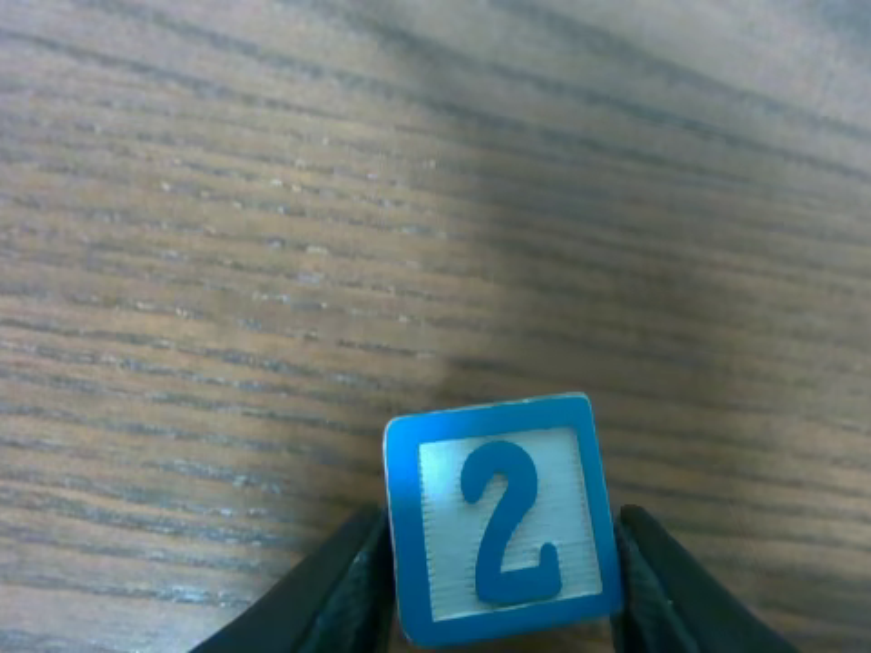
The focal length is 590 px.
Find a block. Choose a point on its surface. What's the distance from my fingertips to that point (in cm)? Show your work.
Where the fingertips would meet: pixel (492, 536), depth ≈ 9.5 cm
Block: pixel (499, 505), depth ≈ 8.0 cm
Forward = object depth − fingertip depth = 8.0 − 9.5 = -1.5 cm
Right of the fingertips ≈ 0.1 cm
Down from the fingertips ≈ -1.0 cm
Total distance = √(forward² + right² + down²) = √((-1.5)² + 0.1² + (-1.0)²) = 1.8 cm
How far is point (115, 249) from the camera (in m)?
0.117
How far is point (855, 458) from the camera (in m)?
0.123
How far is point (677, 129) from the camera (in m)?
0.144
